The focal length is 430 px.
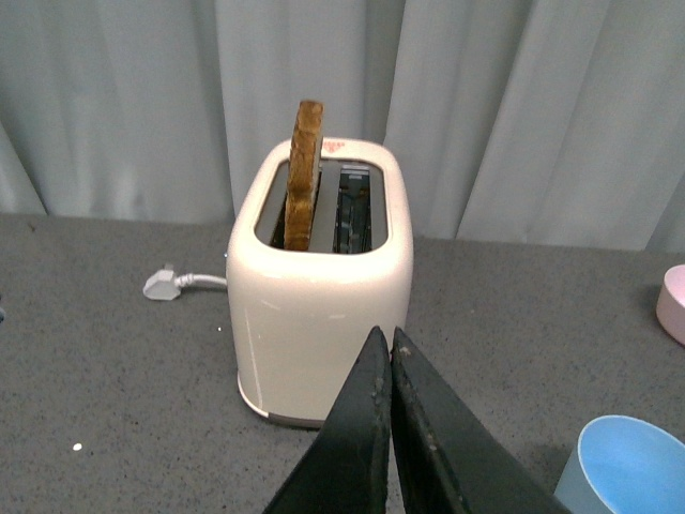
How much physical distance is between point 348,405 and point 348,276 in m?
0.187

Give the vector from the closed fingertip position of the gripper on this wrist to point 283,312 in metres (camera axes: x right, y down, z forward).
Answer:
(-0.047, 0.012, 0.169)

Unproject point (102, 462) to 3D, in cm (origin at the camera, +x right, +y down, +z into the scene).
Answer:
(-18.1, 15.0, 31.9)

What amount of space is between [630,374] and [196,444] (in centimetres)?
40.9

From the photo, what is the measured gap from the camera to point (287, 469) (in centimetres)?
32.2

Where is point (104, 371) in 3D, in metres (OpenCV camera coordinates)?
(-0.217, 0.098, 0.387)

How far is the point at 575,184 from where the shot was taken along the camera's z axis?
535 mm

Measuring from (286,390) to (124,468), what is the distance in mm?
135

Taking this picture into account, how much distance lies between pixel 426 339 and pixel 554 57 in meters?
0.320

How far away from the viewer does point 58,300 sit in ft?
1.512

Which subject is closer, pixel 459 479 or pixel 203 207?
pixel 459 479

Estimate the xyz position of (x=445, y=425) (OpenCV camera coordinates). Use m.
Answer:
(0.017, 0.026, 0.068)

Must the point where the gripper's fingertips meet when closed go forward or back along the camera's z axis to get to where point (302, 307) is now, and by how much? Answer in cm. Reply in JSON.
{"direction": "forward", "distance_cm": 16.5}

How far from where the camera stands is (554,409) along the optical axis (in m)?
0.379

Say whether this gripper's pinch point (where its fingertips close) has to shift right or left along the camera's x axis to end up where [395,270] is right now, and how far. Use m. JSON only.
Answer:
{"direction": "right", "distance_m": 0.023}

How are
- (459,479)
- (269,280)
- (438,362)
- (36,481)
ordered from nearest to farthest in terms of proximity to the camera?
(459,479) → (269,280) → (36,481) → (438,362)

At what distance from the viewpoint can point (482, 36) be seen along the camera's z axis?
447 mm

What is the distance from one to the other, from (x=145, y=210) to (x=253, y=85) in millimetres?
247

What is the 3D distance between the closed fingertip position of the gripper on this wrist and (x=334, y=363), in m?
0.201

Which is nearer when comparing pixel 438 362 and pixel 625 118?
pixel 438 362

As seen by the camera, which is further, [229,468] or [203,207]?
[203,207]

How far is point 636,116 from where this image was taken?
47.9cm

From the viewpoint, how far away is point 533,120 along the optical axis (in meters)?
0.477

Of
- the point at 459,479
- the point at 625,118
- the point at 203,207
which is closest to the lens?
the point at 459,479

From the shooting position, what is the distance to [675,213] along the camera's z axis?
0.565 m

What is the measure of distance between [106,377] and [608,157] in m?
0.594

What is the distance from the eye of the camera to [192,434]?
0.340 meters
